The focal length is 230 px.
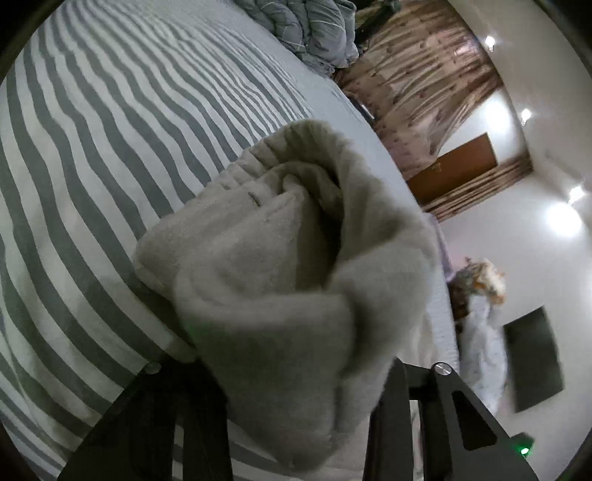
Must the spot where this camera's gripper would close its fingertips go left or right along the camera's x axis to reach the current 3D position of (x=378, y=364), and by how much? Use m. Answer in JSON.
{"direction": "right", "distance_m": 0.025}

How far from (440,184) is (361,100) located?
185.8 centimetres

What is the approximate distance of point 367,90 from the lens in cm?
253.8

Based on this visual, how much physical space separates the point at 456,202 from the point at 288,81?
3818 millimetres

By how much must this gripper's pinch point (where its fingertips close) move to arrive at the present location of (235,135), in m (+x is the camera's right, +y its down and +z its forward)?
(-0.050, -0.128, 0.036)

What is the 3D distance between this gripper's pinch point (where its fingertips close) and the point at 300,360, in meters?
0.073

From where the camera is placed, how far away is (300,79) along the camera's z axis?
0.426 meters

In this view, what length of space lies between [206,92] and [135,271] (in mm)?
168

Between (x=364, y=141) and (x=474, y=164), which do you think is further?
(x=474, y=164)

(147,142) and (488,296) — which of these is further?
(488,296)

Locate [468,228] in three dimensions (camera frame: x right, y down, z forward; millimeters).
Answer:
(2699, -322, 2818)

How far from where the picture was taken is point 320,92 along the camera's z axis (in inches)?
20.06

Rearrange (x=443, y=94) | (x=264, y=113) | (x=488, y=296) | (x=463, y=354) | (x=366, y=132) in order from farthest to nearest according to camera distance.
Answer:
(x=443, y=94)
(x=488, y=296)
(x=463, y=354)
(x=366, y=132)
(x=264, y=113)

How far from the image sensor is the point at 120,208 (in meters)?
0.084

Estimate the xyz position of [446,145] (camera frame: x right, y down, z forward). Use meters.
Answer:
(2.335, -1.607, 2.724)

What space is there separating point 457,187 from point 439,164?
500 millimetres

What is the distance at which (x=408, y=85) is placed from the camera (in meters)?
2.290

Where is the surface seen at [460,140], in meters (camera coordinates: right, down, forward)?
(2.566, -1.692, 2.575)

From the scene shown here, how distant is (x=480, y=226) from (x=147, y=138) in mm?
3891

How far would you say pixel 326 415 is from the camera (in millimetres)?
58

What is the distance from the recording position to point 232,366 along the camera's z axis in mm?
62

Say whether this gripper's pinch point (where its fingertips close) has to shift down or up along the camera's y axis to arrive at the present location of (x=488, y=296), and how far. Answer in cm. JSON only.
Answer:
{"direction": "down", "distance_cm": 43.9}

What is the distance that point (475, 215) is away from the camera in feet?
9.323

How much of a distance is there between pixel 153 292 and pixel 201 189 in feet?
0.223

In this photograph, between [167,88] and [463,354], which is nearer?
[167,88]

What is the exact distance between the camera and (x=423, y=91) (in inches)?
89.48

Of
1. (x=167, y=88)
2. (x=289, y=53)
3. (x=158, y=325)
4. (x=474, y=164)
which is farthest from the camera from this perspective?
(x=474, y=164)
